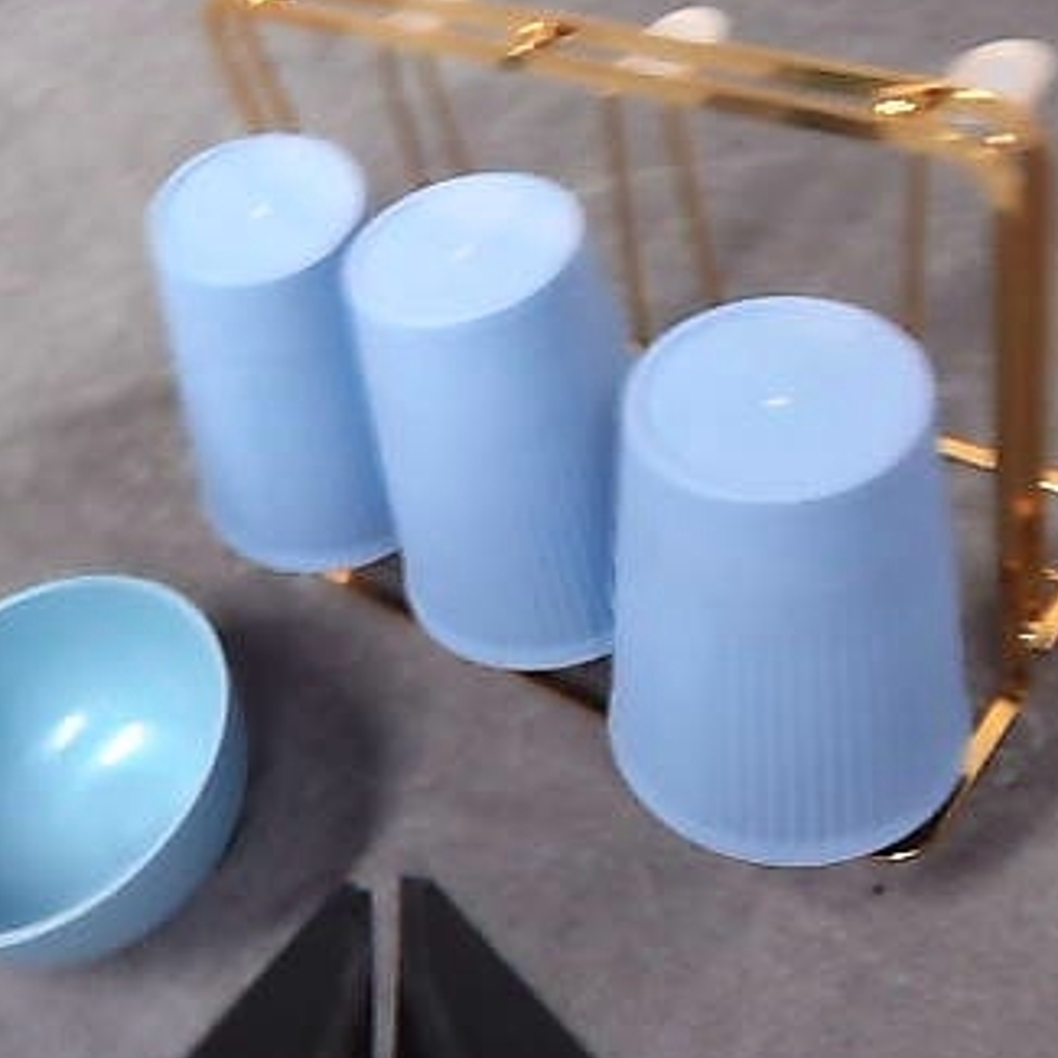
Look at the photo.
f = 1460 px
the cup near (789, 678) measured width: 6.4 centimetres
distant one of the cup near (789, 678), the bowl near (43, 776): The bowl
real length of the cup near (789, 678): 12.1 centimetres
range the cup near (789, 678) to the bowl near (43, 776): 25.3 centimetres
